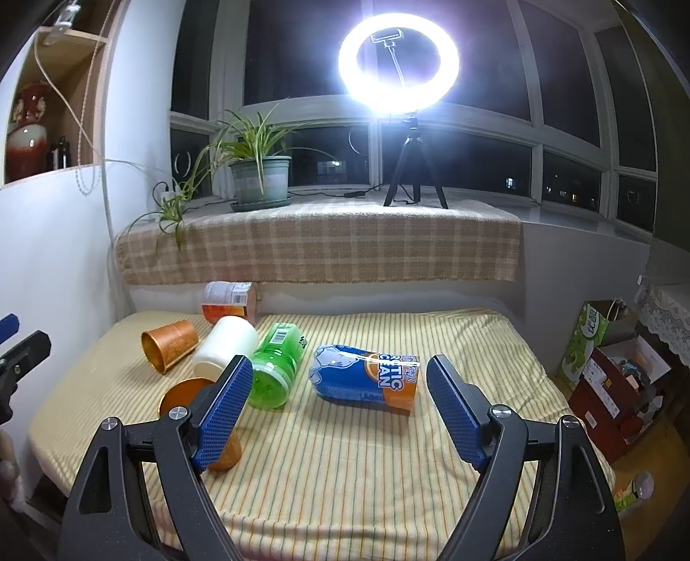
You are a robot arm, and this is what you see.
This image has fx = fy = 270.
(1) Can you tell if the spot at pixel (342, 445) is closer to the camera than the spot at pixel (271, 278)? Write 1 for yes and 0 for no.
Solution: 1
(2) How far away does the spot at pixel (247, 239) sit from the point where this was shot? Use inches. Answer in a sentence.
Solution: The spot at pixel (247, 239) lies at roughly 18.7 in from the camera.
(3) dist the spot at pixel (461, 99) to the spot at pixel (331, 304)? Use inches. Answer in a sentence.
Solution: Taking depth into account, the spot at pixel (461, 99) and the spot at pixel (331, 304) are 47.4 in apart.
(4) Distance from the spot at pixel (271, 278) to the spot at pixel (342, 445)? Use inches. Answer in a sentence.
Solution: Between the spot at pixel (342, 445) and the spot at pixel (271, 278), the distance is 13.6 in.
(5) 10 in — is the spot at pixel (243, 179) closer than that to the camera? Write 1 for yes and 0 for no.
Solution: 0
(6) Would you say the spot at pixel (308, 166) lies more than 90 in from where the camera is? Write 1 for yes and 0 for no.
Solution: 0
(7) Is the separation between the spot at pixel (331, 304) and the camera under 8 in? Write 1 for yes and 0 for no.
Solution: 0
